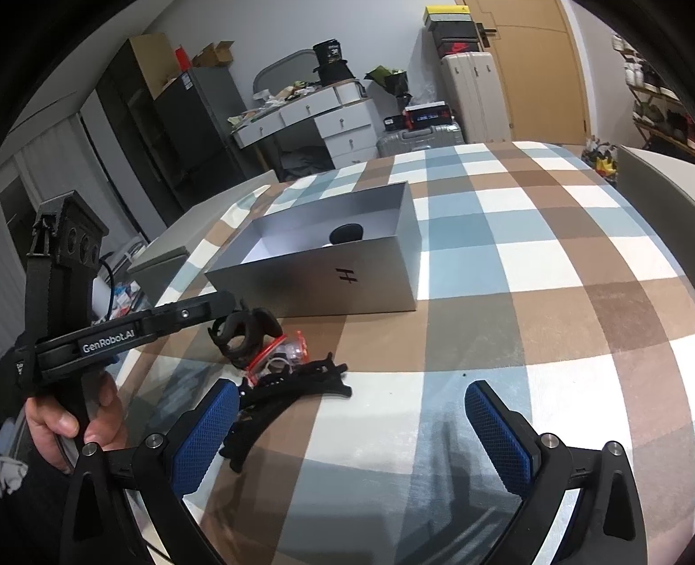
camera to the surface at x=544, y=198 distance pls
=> roughly 0.247 m
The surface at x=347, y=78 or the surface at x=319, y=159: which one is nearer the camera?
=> the surface at x=347, y=78
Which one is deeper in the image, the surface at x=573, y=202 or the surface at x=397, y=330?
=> the surface at x=573, y=202
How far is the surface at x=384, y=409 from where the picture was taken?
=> roughly 0.144 m
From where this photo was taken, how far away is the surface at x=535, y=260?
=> roughly 0.185 m
